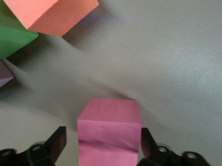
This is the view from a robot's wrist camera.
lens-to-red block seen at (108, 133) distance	5 inches
